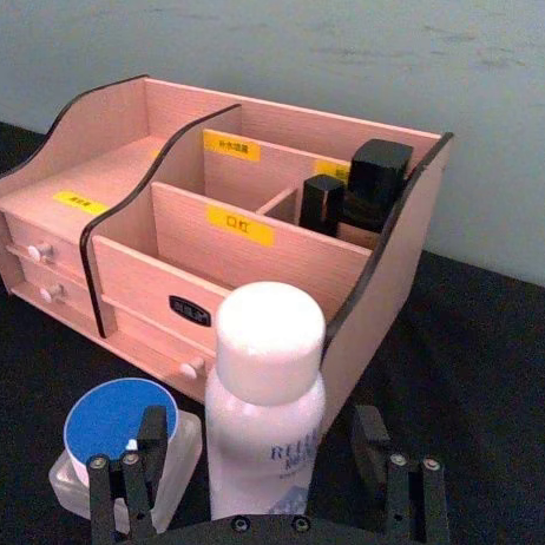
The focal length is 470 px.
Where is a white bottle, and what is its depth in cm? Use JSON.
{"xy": [263, 392], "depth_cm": 14.5}
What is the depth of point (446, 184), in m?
0.415
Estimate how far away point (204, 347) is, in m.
0.276
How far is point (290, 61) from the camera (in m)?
0.436
